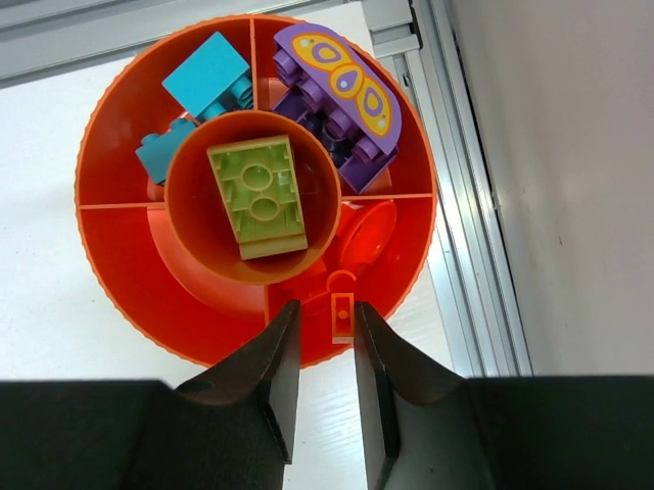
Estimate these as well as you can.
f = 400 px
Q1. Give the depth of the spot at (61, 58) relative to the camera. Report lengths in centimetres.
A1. 25.1 centimetres

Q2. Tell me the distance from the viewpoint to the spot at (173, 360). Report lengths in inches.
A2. 10.3 inches

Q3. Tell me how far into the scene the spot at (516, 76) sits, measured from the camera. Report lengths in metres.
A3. 0.234 metres

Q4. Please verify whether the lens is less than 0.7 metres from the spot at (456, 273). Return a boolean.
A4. true

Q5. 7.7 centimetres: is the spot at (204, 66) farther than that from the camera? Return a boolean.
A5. true

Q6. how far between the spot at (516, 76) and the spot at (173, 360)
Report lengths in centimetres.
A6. 27.7 centimetres

